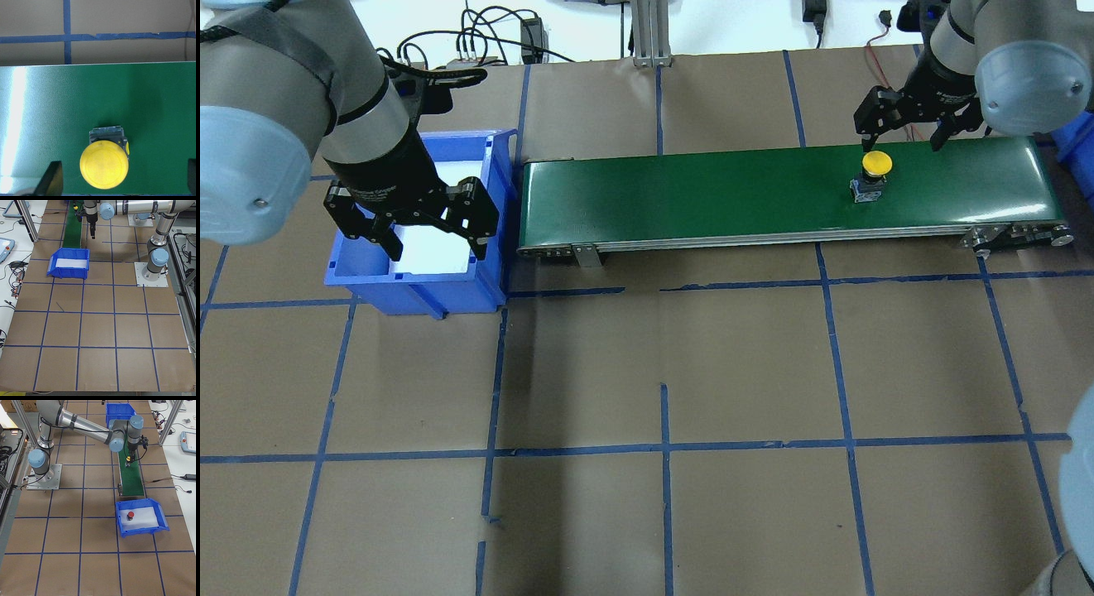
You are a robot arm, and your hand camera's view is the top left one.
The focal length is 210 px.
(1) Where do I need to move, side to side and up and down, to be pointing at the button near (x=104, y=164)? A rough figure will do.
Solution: Left by 15mm, down by 5mm.
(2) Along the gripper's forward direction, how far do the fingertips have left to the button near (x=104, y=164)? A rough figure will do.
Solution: 10mm.
